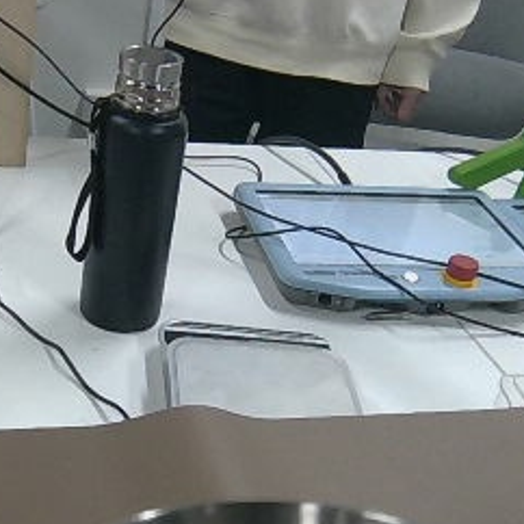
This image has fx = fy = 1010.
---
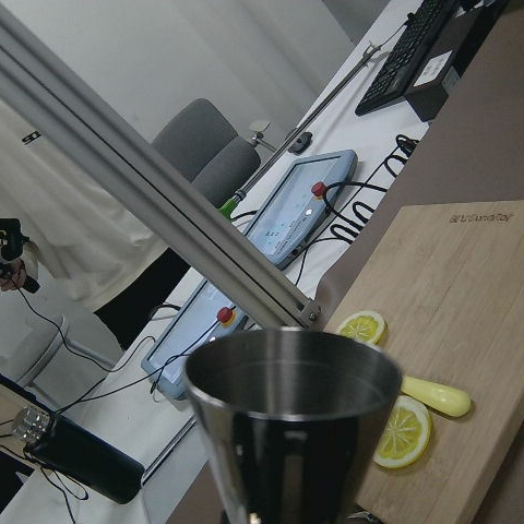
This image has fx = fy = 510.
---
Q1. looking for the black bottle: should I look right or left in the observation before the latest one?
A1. left

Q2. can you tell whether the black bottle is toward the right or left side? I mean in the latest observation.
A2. left

